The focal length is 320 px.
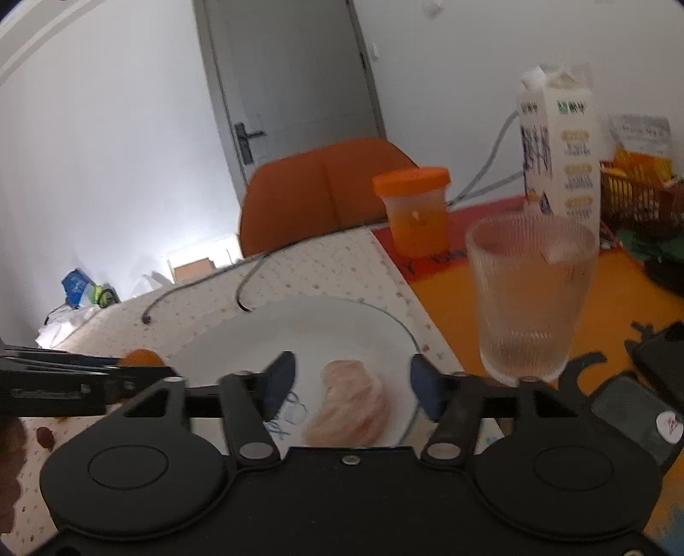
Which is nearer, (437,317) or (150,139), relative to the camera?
(437,317)

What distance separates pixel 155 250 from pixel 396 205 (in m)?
1.762

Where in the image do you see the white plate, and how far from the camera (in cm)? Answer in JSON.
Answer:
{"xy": [324, 325], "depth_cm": 26.9}

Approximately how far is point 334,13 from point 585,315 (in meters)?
1.937

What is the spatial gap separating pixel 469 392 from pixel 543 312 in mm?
106

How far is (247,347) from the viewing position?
271mm

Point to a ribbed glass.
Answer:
[529, 295]

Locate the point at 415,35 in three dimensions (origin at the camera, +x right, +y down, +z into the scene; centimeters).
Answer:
(25.0, -96.7, 95.2)

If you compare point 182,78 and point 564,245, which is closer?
point 564,245

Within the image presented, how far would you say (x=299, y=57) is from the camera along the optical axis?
4.650ft

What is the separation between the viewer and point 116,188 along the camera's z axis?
1446mm

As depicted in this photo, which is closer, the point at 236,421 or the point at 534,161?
the point at 236,421

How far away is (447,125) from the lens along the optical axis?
1.052 m

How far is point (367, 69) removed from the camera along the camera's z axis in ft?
4.946

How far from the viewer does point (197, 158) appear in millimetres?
1520

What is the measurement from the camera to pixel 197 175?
1.557 m

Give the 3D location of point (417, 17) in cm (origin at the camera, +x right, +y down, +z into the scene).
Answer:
(24.6, -99.9, 87.4)

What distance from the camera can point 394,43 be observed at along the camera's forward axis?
1140 mm

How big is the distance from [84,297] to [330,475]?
215.0 cm
